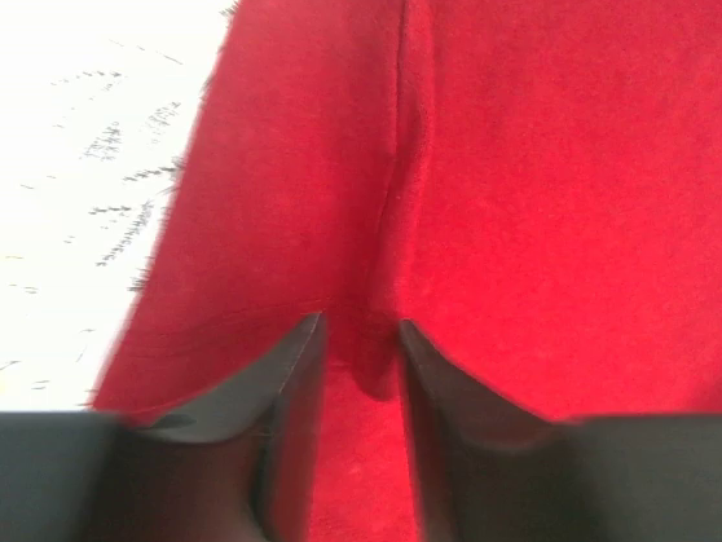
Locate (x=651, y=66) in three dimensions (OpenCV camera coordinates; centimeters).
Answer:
(11.2, -7.9, 19.2)

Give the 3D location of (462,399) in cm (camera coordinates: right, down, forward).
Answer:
(1.7, 2.2, 8.6)

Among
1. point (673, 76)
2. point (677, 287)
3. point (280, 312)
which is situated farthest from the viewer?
point (677, 287)

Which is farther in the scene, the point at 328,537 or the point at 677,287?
the point at 677,287

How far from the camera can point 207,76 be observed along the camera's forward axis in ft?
0.48

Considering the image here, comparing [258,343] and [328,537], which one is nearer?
[258,343]

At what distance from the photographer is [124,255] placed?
0.15m

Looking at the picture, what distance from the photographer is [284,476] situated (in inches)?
3.15

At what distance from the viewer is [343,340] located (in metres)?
0.18

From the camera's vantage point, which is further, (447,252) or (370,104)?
(447,252)

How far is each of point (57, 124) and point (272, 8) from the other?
2.67 inches

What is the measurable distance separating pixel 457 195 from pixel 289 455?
121mm

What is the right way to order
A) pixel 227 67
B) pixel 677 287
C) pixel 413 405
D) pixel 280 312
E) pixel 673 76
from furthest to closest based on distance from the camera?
pixel 677 287
pixel 673 76
pixel 280 312
pixel 227 67
pixel 413 405

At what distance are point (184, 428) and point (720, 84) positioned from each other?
9.49 inches

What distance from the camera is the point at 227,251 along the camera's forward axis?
161 mm

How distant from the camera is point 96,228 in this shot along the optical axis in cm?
14.9

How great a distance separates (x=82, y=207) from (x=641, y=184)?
208mm

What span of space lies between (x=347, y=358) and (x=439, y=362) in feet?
0.29

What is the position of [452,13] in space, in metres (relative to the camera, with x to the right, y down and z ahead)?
(0.029, -0.082, 0.160)

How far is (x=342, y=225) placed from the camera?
17.1 centimetres

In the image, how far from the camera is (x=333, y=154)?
162 mm

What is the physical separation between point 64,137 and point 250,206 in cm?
5.4

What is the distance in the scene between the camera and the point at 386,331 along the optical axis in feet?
0.61
